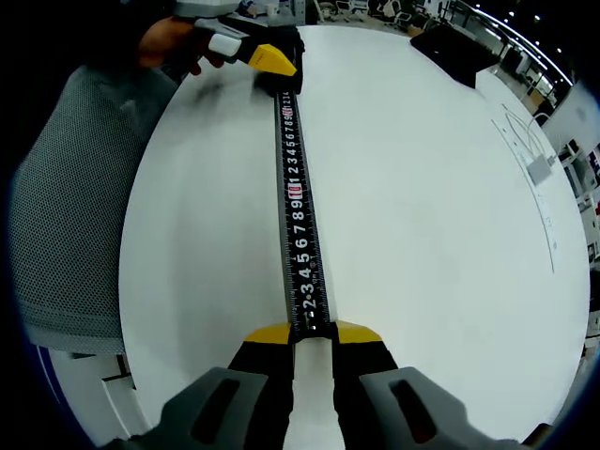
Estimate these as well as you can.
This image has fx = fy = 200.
The spot at [282, 304] — depth? Use a full sentence. In camera coordinates, the spot at [282, 304] has a depth of 5 inches.
Which one is farther, camera-wise: the spot at [239, 295] or the spot at [326, 134]? Use a full sentence. Between the spot at [239, 295] and the spot at [326, 134], the greater distance from the camera belongs to the spot at [326, 134].
From where the camera sits, does the spot at [177, 127] lie nearer than the spot at [468, 248]? (yes/no) No
Is the spot at [213, 190] further back in the scene than the spot at [292, 311]? (yes/no) Yes
what's the real distance the spot at [468, 248] to the spot at [282, 304]
Use a full sentence. The Euclidean distance from the spot at [468, 248] to the spot at [282, 304] measures 7 inches.
